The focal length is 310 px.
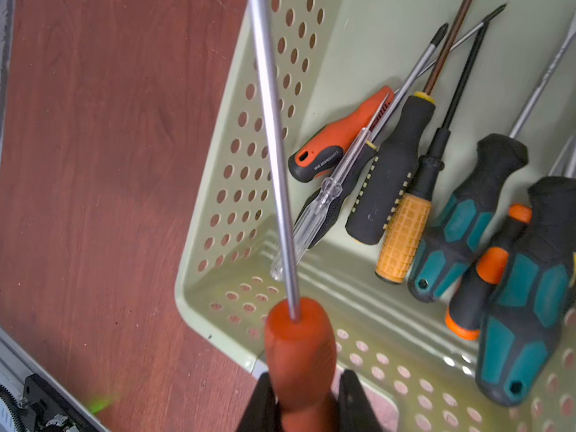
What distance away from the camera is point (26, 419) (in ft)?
1.42

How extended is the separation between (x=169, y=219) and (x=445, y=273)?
0.813 feet

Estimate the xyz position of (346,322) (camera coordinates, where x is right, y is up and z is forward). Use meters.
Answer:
(0.043, -0.073, 0.222)

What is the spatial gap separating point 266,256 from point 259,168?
0.251ft

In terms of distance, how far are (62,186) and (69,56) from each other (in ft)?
0.44

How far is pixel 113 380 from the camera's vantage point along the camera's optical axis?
365 millimetres

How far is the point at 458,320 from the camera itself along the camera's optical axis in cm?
17.3

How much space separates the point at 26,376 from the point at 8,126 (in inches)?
12.20

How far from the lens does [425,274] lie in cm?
17.8

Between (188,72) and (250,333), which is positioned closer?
(250,333)

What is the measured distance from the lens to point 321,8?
20.5cm

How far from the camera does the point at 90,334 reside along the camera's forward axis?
376mm

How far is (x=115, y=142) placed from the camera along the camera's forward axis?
332 mm

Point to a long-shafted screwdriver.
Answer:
(298,349)

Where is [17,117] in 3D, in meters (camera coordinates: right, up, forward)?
(-0.329, 0.112, 0.407)

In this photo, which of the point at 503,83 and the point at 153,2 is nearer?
the point at 503,83

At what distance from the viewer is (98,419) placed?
385 mm

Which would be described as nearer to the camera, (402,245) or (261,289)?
(402,245)
